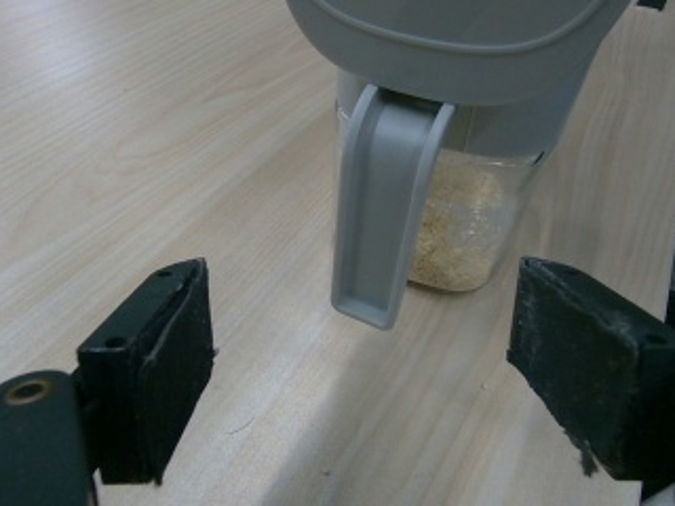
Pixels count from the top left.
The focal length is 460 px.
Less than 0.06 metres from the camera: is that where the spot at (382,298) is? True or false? False.
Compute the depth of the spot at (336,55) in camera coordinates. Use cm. ~11.0 centimetres.
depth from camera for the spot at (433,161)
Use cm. ~11.0 centimetres.
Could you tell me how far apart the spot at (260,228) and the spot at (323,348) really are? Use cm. ~6.8 centimetres.
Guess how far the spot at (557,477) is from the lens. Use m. ~0.140 metres.
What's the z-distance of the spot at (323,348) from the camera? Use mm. ~168 millimetres.
